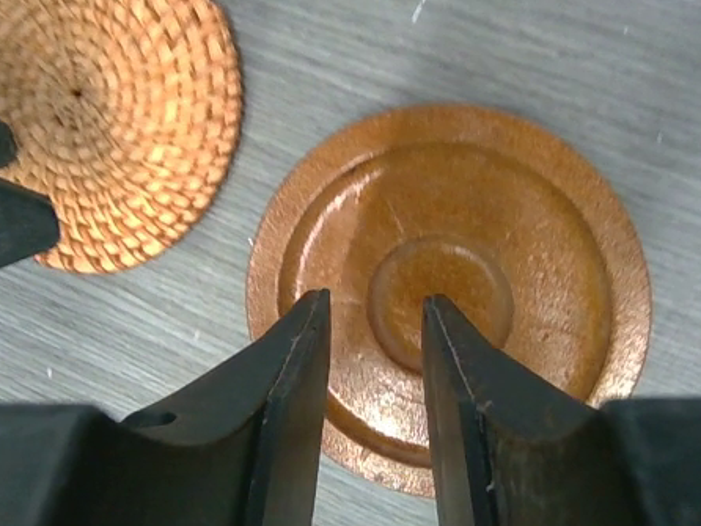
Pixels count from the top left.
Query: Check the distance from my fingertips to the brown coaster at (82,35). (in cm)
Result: It's 12.1 centimetres.
